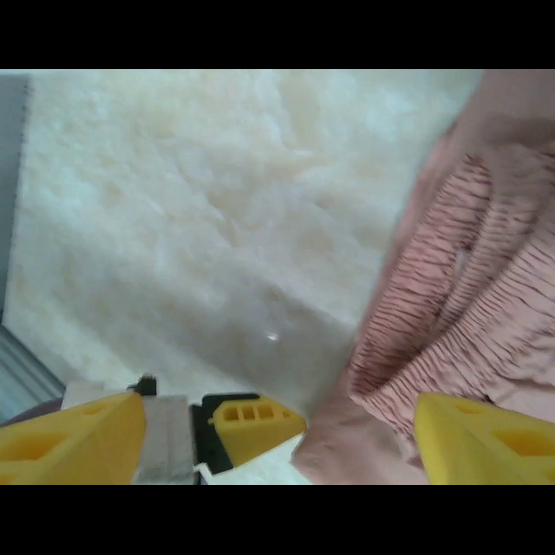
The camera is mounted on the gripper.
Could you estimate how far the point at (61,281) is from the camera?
In this image, the depth of the point at (61,281) is roughly 15.9 inches.
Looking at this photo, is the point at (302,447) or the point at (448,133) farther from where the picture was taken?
Between the point at (302,447) and the point at (448,133), the more distant from the lens is the point at (302,447).
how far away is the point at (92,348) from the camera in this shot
From where the picture was taken, the point at (92,348) is about 15.4 inches away.
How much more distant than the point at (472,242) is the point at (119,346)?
Along the optical axis, the point at (119,346) is offset behind the point at (472,242) by 7.4 inches.
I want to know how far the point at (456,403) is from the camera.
The point at (456,403) appears at a camera distance of 3.2 inches.
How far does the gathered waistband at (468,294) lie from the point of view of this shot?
In camera coordinates, the gathered waistband at (468,294) has a depth of 7.0 inches.
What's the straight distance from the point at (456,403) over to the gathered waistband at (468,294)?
Going straight from the point at (456,403) to the gathered waistband at (468,294) covers 4.5 inches.
